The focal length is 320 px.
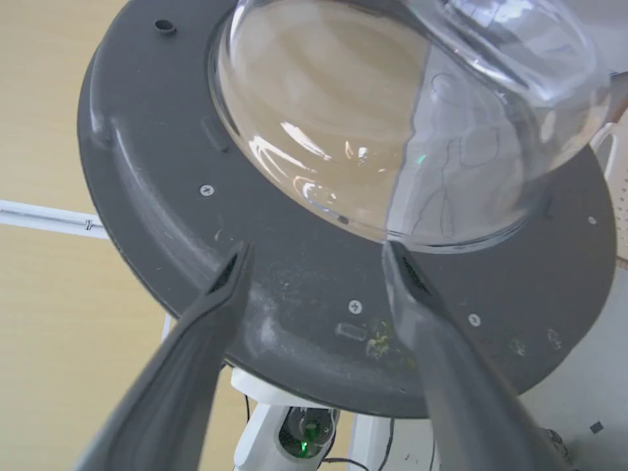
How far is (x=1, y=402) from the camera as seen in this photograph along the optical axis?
0.609 meters

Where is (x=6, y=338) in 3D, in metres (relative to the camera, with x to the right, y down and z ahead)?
(-0.618, 0.207, 0.620)

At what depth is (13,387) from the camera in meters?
0.616

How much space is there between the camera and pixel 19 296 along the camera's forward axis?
631 mm

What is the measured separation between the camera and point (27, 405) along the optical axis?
2.032ft

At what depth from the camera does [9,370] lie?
2.024ft

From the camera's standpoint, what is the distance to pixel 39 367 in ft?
2.071

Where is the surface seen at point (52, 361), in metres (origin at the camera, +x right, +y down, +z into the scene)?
(-0.533, 0.257, 0.638)

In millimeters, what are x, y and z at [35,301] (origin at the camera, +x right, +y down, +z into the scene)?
(-569, 136, 638)

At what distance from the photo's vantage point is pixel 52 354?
2.098ft

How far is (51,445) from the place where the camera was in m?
0.625

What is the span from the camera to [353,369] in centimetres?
13.3
